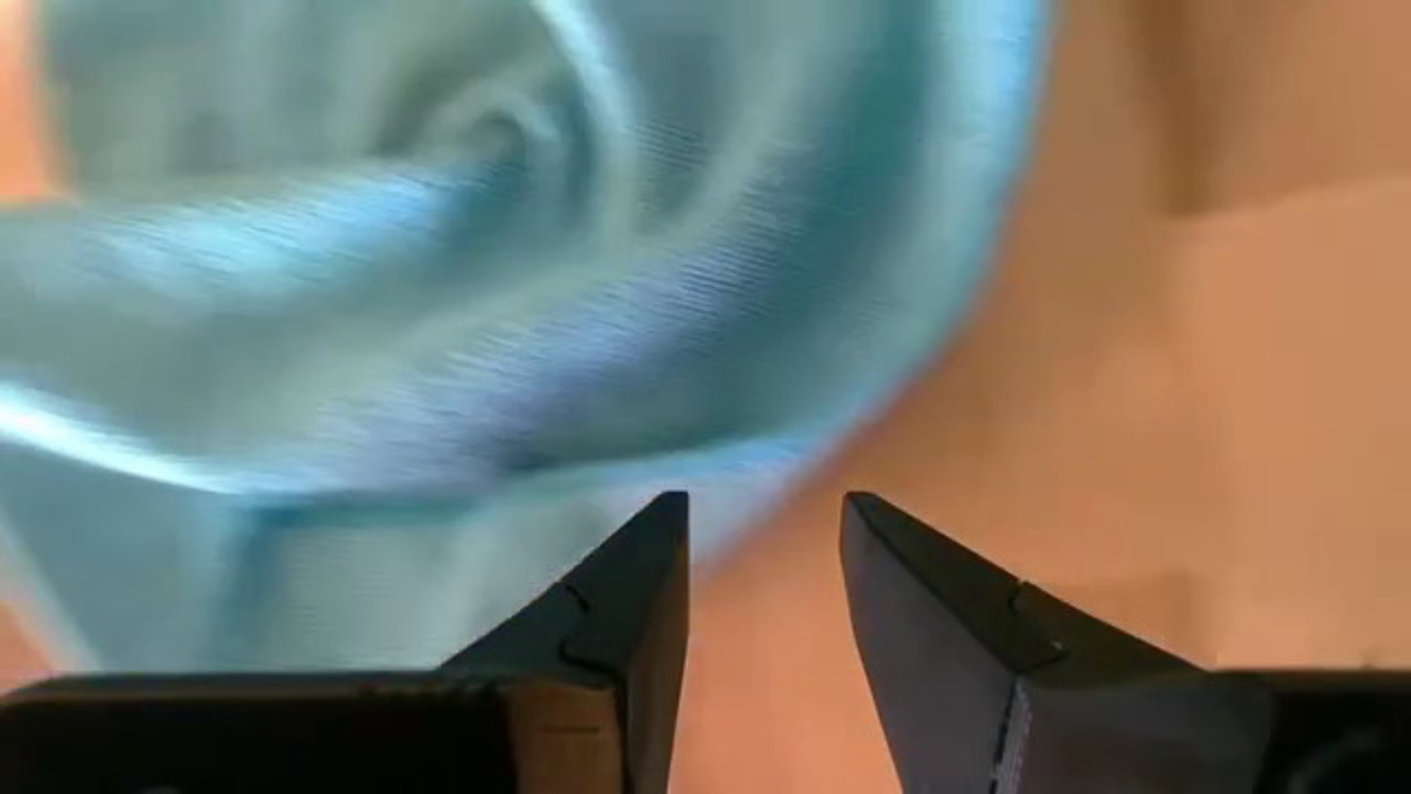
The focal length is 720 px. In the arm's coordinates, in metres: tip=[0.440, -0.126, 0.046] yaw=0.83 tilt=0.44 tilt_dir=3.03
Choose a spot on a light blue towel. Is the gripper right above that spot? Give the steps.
Light blue towel: at (501, 263)
Spot straight below the gripper: (817, 490)
Error right in the picture ≈ -0.066 m
Error up in the picture ≈ 0.050 m
Picture right, in the arm's axes = (cos(yaw), sin(yaw)) = (cos(0.83), sin(0.83)) = (0.675, 0.738)
Picture up, in the arm's axes = (-sin(yaw), cos(yaw)) = (-0.738, 0.675)
Move = error right × picture right + error up × picture up = -0.066 × (0.675, 0.738) + 0.050 × (-0.738, 0.675) = (-0.081, -0.015) m
Target = tip + move = (0.440, -0.126) + (-0.081, -0.015) = (0.359, -0.141) m
Length of the move = √((-0.081)² + (-0.015)²) = 0.082 m
Lined up (within 0.02 m)? 0.082 ≥ 0.02, so no
